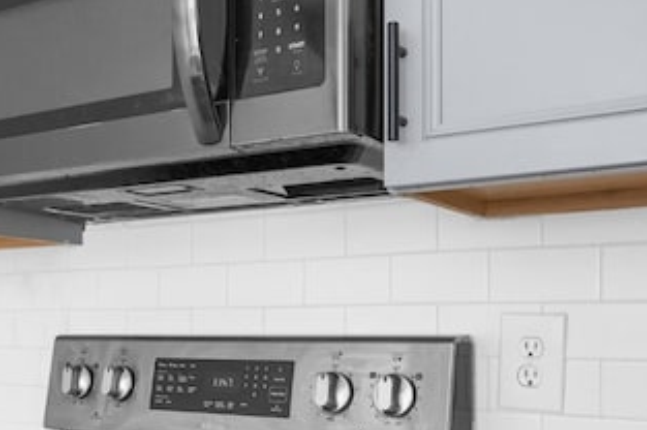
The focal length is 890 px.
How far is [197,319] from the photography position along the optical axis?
62.7 inches

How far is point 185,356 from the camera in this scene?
4.87ft

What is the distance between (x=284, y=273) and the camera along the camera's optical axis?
1512mm

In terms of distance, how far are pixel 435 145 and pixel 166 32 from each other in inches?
15.3

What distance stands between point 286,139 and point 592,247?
48 cm

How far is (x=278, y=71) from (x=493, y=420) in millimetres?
609

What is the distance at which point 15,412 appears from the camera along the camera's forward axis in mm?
1803

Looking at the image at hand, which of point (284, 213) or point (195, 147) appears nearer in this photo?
point (195, 147)

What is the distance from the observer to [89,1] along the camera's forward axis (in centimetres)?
125

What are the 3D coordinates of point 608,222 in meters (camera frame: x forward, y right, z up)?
(1.26, 0.39, -0.01)

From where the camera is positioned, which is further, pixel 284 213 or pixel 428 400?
pixel 284 213

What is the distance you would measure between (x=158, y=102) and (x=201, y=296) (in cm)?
52

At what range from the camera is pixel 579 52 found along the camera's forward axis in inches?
39.0

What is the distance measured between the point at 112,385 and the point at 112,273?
0.26 metres

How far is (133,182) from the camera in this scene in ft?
4.40

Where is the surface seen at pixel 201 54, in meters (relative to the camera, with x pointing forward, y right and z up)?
(1.08, -0.15, 0.19)

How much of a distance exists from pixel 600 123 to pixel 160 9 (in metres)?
0.57

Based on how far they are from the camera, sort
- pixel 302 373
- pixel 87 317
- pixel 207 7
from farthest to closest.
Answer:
1. pixel 87 317
2. pixel 302 373
3. pixel 207 7

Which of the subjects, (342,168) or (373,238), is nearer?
(342,168)

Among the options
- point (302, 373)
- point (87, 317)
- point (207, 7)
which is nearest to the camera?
point (207, 7)

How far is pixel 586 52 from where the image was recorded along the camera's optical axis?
99cm

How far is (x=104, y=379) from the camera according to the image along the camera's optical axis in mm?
1552

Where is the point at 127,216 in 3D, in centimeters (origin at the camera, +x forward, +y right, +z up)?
(166, -37, 0)
